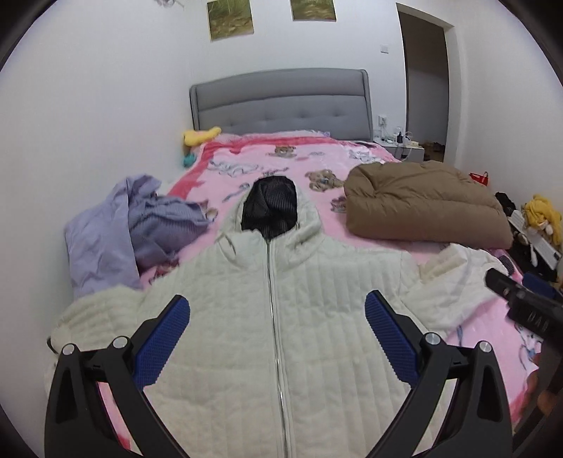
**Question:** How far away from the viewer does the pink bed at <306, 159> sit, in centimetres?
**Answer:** 111.6 centimetres

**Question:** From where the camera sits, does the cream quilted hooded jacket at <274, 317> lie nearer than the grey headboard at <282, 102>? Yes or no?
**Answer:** Yes

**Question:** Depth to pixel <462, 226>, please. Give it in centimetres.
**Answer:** 41.2 centimetres

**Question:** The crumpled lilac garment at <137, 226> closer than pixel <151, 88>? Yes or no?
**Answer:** Yes

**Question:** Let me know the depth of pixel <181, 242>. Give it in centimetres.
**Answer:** 57.0 centimetres

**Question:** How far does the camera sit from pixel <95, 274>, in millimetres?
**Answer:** 383 millimetres

